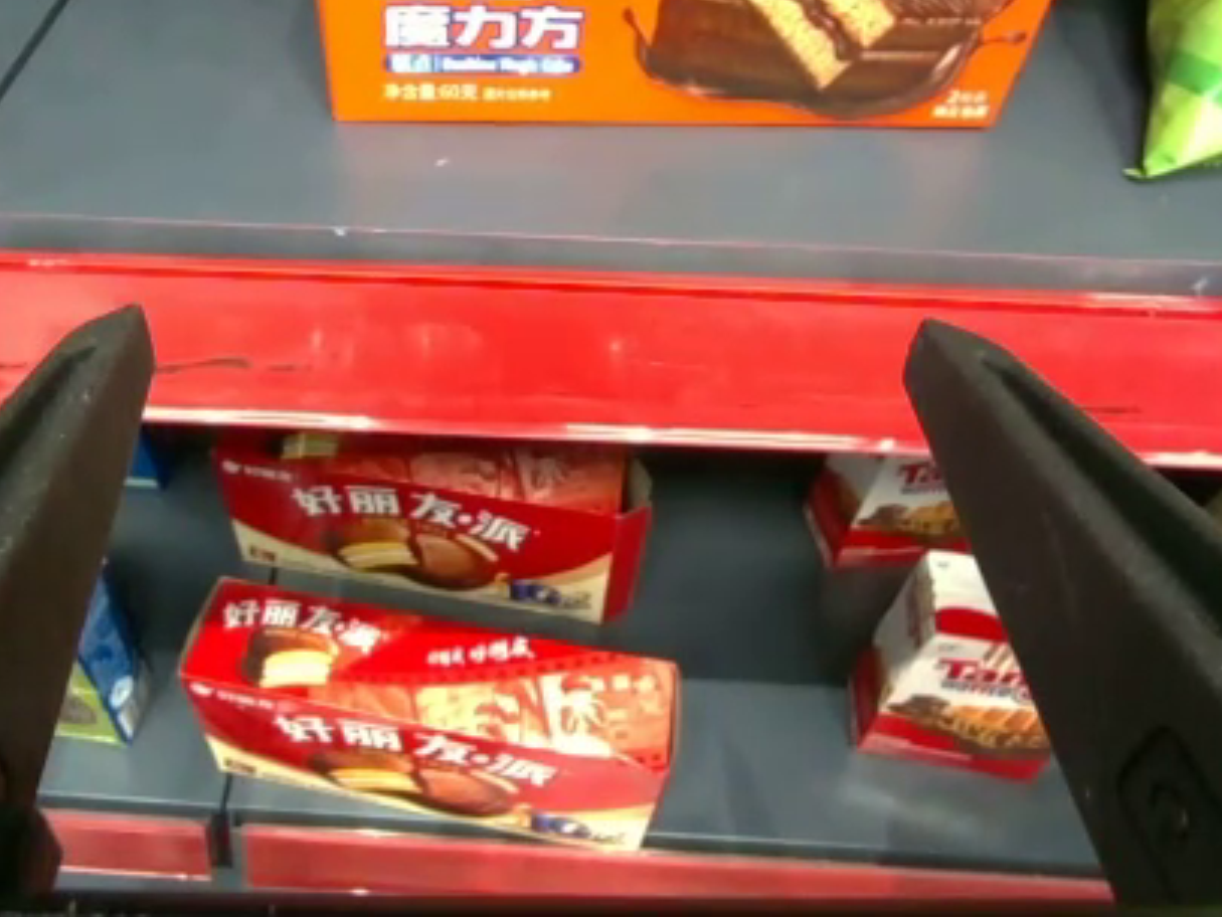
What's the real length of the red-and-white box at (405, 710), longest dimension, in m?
0.243 metres
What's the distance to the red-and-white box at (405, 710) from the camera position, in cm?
48.2 centimetres
